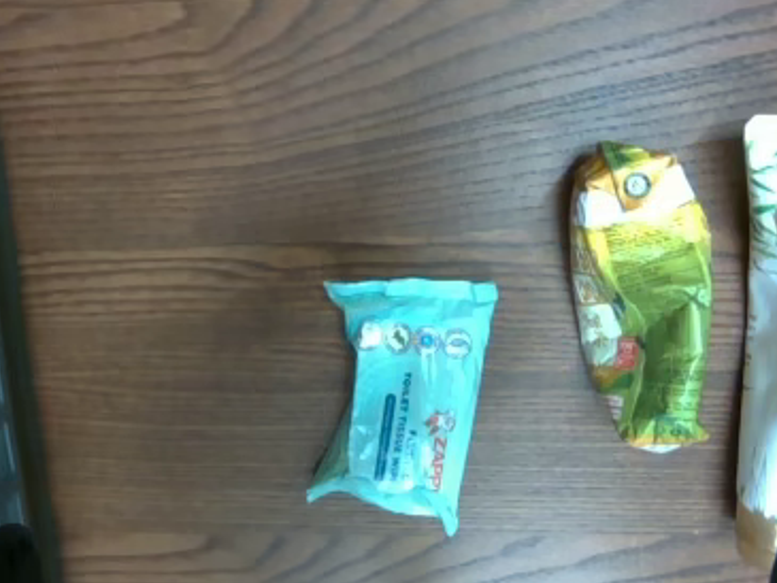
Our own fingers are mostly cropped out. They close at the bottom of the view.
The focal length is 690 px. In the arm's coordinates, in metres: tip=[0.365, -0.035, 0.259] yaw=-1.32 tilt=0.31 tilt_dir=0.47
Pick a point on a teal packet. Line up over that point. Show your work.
Teal packet: pixel (418, 320)
Spot straight below the gripper: (427, 313)
Gap right in the picture ≈ -0.005 m
Gap up in the picture ≈ -0.004 m
Picture right, in the arm's axes = (cos(yaw), sin(yaw)) = (cos(-1.32), sin(-1.32)) = (0.248, -0.969)
Picture up, in the arm's axes = (-sin(yaw), cos(yaw)) = (0.969, 0.248)
Move = gap right · picture right + gap up · picture up = -0.005 · (0.248, -0.969) + (-0.004) · (0.969, 0.248) = (-0.005, 0.004) m
Goal = tip + move = (0.365, -0.035) + (-0.005, 0.004) = (0.360, -0.031) m
Length of the move = √((-0.005)² + 0.004²) = 0.006 m
Lined up before moving (within 0.02 m)? 0.006 < 0.02, so yes
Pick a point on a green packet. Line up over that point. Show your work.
Green packet: pixel (639, 226)
Spot straight below the gripper: (427, 313)
Gap right in the picture ≈ 0.090 m
Gap up in the picture ≈ 0.044 m
Picture right, in the arm's axes = (cos(yaw), sin(yaw)) = (cos(-1.32), sin(-1.32)) = (0.248, -0.969)
Picture up, in the arm's axes = (-sin(yaw), cos(yaw)) = (0.969, 0.248)
Move = gap right · picture right + gap up · picture up = 0.090 · (0.248, -0.969) + 0.044 · (0.969, 0.248) = (0.065, -0.076) m
Goal = tip + move = (0.365, -0.035) + (0.065, -0.076) = (0.430, -0.111) m
Length of the move = √(0.065² + (-0.076)²) = 0.100 m
Lined up before moving (within 0.02 m)? 0.100 ≥ 0.02, so no
